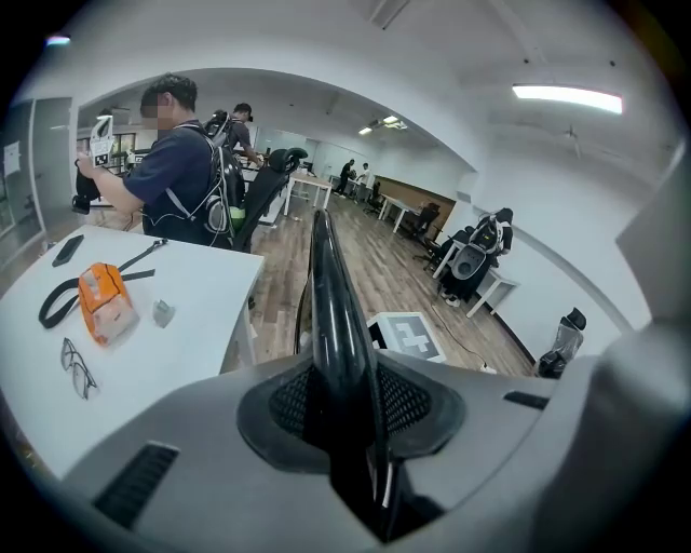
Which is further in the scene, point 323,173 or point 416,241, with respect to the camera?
point 323,173

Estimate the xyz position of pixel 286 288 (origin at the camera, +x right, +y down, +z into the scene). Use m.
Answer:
(-0.535, 0.169, 1.427)

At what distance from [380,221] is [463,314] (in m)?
3.57

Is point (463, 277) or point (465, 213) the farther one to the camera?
point (465, 213)

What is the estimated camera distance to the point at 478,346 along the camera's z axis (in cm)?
152.0

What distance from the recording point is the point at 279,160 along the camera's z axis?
690 millimetres

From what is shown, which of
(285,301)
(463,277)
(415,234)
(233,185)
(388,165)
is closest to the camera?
(233,185)

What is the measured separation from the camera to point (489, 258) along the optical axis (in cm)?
165.4

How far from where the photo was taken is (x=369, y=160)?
5180 millimetres

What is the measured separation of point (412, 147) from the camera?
4277 millimetres

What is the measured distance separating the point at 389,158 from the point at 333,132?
2.15m

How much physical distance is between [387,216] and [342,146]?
2.91 meters

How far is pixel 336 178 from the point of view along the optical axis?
532.6 centimetres

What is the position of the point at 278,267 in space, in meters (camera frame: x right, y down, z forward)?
(-0.706, -0.033, 1.632)

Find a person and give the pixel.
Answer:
(178, 174)

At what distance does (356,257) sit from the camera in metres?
2.37

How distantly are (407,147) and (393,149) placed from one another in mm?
556

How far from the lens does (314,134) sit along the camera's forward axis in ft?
14.71
